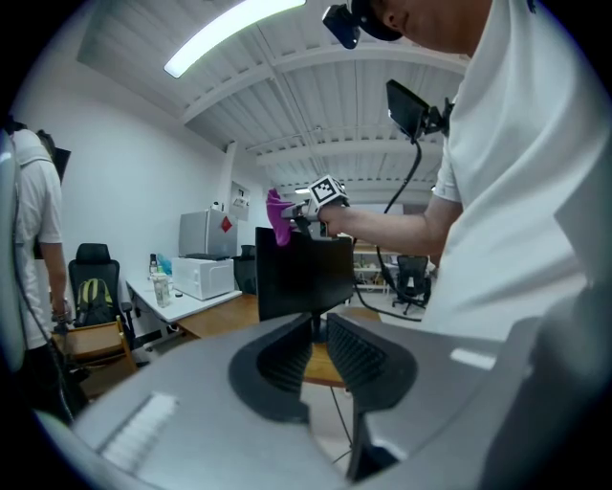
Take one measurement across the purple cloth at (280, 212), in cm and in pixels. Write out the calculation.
Actual span ≈ 15.2 cm
Edge pixels: (280, 195), (280, 245)
Span in pixels = 245 - 195 = 50 px
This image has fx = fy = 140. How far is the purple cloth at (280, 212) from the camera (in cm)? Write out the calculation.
Distance = focal length × actual span / span in pixels = 140 × 15.2 / 50 = 42.6 cm
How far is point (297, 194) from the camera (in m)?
4.222
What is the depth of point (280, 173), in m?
3.162
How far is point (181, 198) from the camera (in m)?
1.362
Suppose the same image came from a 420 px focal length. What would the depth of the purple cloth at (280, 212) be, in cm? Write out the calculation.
Distance = focal length × actual span / span in pixels = 420 × 15.2 / 50 = 127.7 cm
